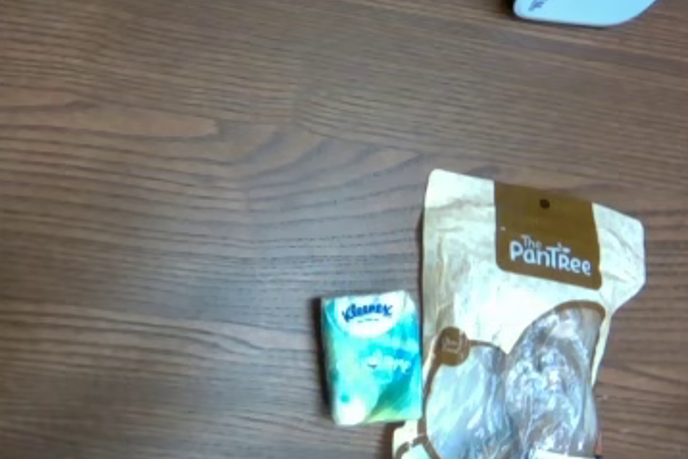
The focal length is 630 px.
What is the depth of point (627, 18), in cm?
40.8
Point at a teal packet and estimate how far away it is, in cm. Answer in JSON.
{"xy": [371, 321], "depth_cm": 36.1}
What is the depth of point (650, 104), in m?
0.428
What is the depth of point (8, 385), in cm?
36.2
